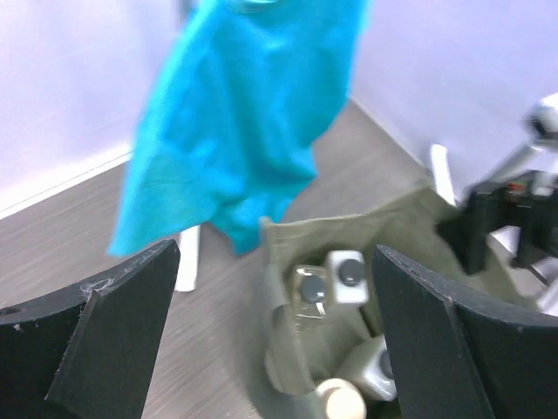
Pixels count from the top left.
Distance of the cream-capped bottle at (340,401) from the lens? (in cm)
40.1
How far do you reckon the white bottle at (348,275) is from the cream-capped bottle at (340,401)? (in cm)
15.0
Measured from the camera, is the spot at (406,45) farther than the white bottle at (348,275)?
yes
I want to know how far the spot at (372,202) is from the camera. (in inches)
28.3
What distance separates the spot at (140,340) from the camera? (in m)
0.110
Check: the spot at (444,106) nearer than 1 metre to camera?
yes
